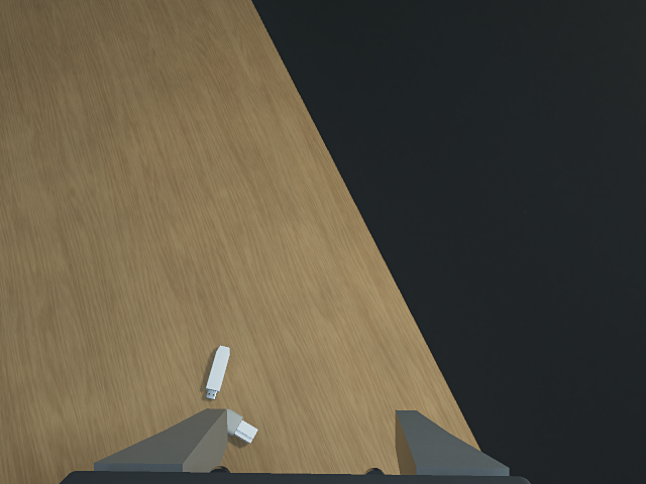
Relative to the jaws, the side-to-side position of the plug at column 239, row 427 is seventy millimetres to the left.
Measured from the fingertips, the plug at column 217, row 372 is two hundred seventy-nine millimetres away.
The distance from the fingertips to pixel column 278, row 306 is three hundred thirteen millimetres.
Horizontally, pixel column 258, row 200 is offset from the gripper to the left.
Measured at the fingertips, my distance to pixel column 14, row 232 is three hundred ninety-five millimetres.
